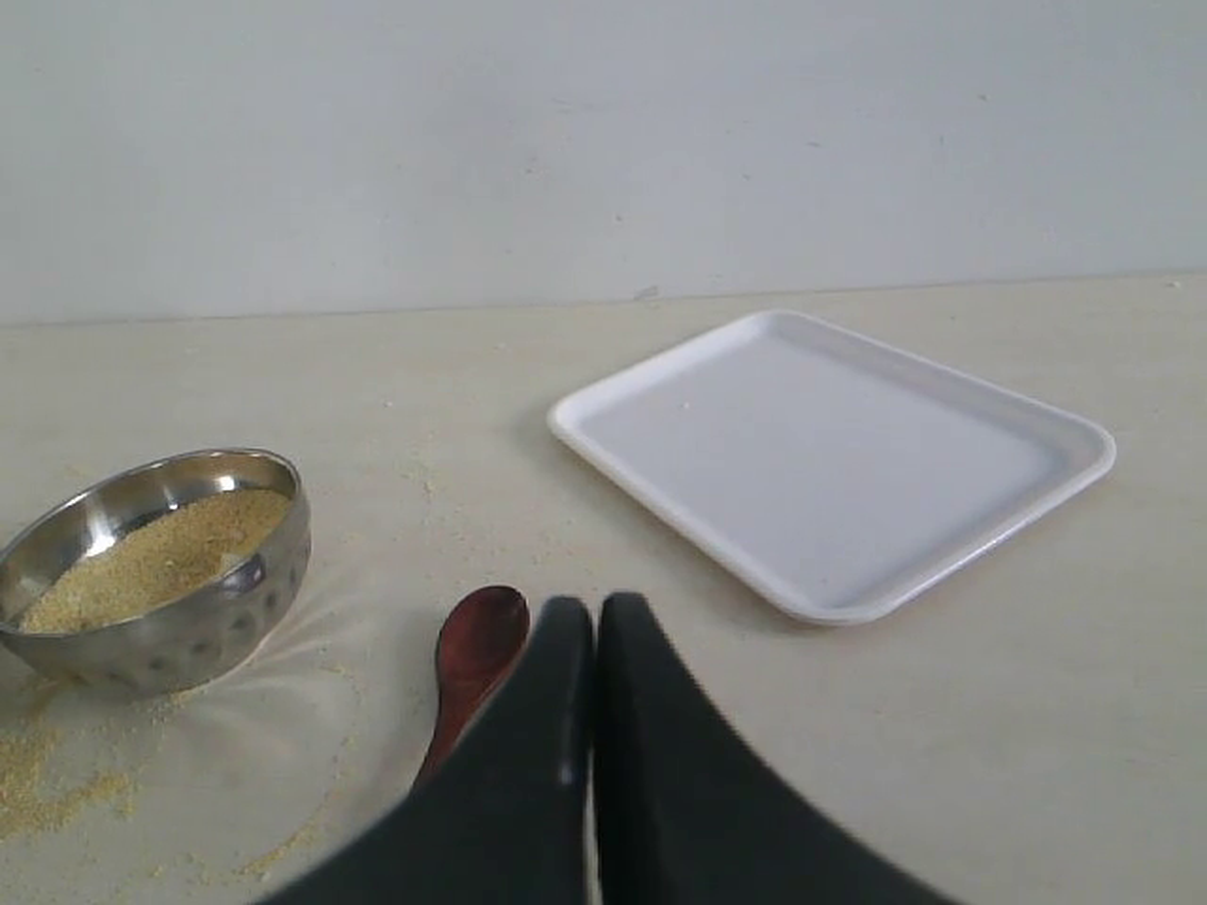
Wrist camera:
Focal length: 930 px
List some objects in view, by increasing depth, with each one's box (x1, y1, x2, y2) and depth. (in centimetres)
- stainless steel bowl: [0, 449, 311, 696], 38.5 cm
- dark red spoon: [415, 586, 530, 784], 40.4 cm
- white tray: [549, 311, 1115, 624], 47.4 cm

